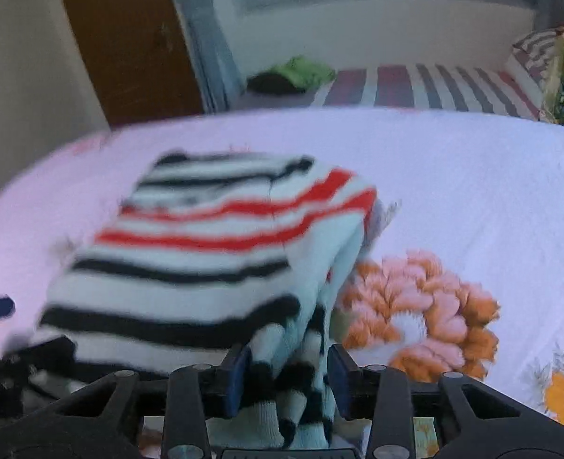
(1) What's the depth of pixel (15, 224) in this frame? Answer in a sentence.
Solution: The distance between the lens and pixel (15, 224) is 16.6 inches.
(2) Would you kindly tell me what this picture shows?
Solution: A folded white cloth item with black and red stripes lies on a pale flower-printed sheet, with a black gripper in front of it.
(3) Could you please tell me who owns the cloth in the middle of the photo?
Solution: I'm sorry, but I can't tell who owns it from the photo.
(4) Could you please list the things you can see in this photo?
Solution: I can see a folded striped cloth item, a pale sheet with printed flowers, black gripper fingers, and a green item on a striped surface in the background.
